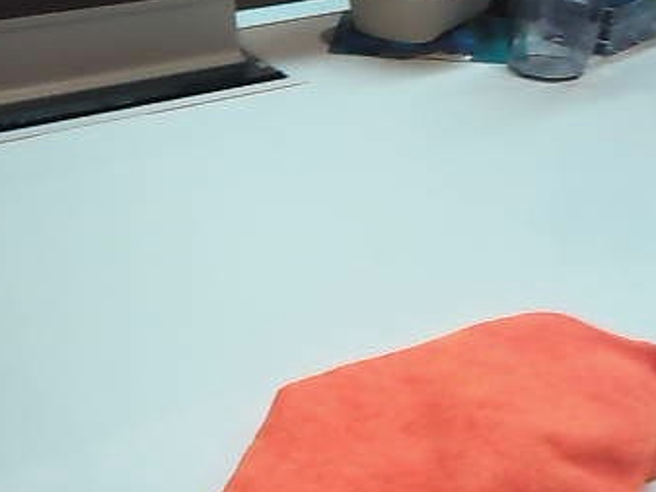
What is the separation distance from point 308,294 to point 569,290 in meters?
0.138

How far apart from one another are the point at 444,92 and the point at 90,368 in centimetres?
41.3

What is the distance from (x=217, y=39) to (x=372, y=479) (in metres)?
0.528

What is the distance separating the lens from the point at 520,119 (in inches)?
26.55

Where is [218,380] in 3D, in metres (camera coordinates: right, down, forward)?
(-0.050, 0.062, 0.406)

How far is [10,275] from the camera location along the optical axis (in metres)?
0.472

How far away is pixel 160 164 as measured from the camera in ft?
1.944

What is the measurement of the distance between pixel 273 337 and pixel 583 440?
15.2 cm

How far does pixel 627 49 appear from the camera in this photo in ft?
2.671

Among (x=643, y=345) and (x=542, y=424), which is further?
(x=643, y=345)

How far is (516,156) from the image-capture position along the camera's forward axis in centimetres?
61.7

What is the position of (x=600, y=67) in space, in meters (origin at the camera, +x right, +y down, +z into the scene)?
(0.234, -0.155, 0.776)

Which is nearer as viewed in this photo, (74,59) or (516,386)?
(516,386)

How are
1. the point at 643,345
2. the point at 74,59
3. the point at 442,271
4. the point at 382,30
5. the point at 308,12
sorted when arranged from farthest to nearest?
the point at 308,12 → the point at 382,30 → the point at 74,59 → the point at 442,271 → the point at 643,345

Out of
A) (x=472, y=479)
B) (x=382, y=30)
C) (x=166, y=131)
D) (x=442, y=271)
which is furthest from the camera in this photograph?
(x=382, y=30)

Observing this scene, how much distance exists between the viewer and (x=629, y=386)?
0.394 metres

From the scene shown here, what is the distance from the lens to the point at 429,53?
795mm

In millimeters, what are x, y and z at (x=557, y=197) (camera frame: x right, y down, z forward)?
(144, -31, 568)

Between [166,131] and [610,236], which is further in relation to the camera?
[166,131]

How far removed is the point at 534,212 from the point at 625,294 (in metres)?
0.091

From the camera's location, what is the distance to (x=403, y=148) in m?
0.624

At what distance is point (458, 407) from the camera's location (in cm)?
36.7

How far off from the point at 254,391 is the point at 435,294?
122 millimetres
